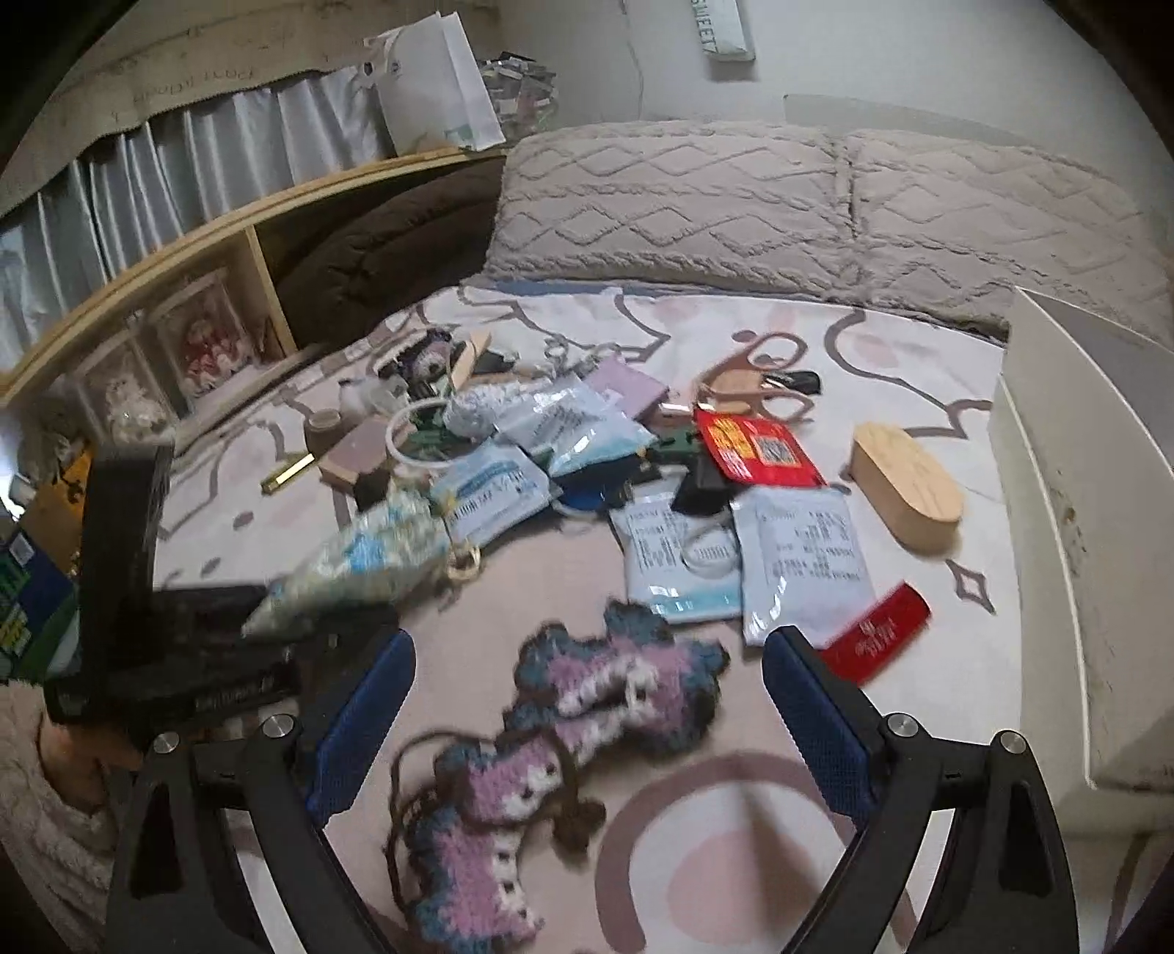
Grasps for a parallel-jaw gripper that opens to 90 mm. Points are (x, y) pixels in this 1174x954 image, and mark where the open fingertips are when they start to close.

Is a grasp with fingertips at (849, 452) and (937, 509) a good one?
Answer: No

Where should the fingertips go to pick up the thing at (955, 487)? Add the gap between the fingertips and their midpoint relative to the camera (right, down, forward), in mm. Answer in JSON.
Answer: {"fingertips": [[873, 545], [977, 514]], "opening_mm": 83, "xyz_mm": [179, 12, 190]}

